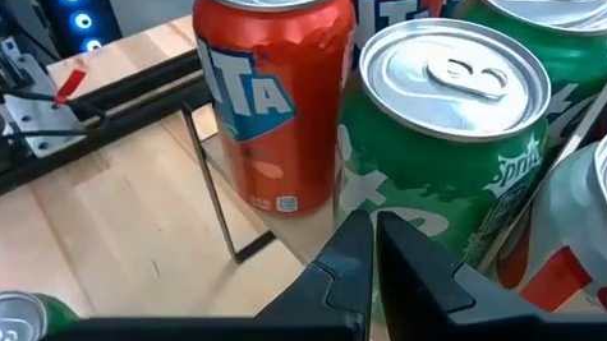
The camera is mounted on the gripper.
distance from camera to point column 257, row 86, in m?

It's 0.158 meters away.

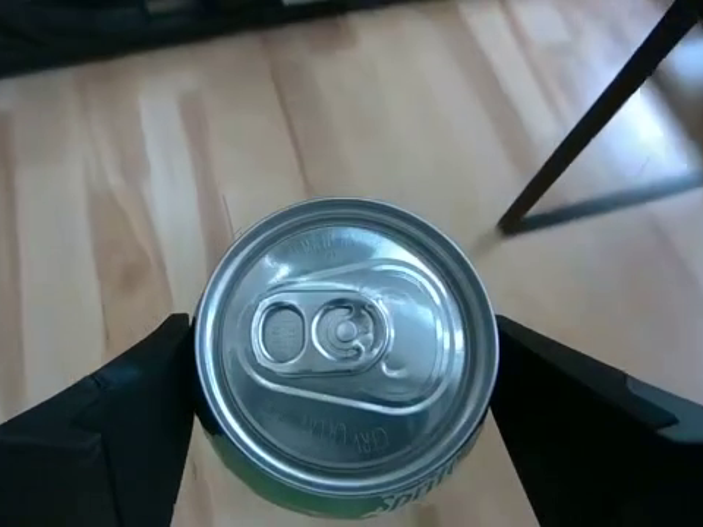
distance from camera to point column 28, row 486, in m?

It's 0.045 meters away.

